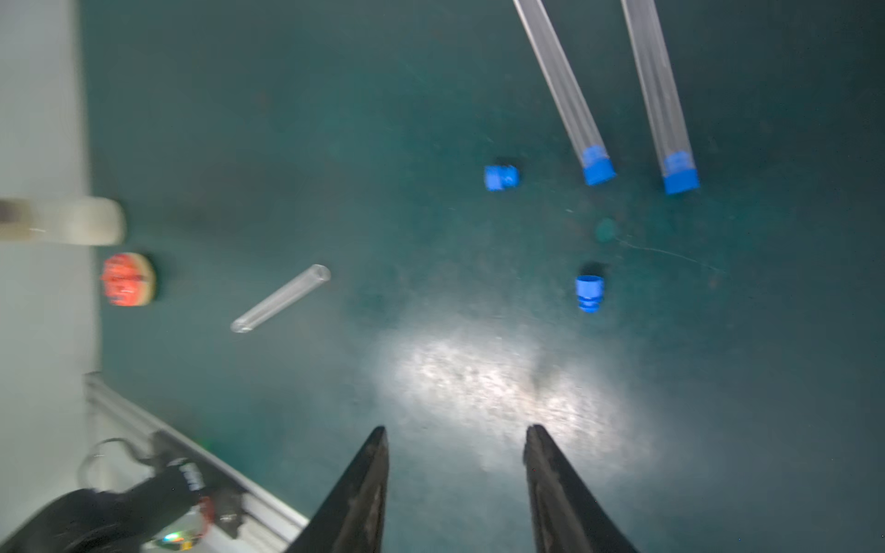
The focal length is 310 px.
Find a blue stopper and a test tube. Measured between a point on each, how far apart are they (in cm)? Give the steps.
Blue stopper: at (588, 283), depth ≈ 19.6 cm
Test tube: at (569, 100), depth ≈ 20.3 cm
Offset in the image plane ≈ 11.1 cm
Depth offset = 20.3 − 19.6 = 0.7 cm
Straight-line distance = √(offset in the image plane² + depth offset²) = √(11.1² + 0.7²) = 11.1 cm
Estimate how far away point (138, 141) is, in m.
0.425
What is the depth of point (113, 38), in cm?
42.9
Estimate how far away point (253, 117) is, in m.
0.327
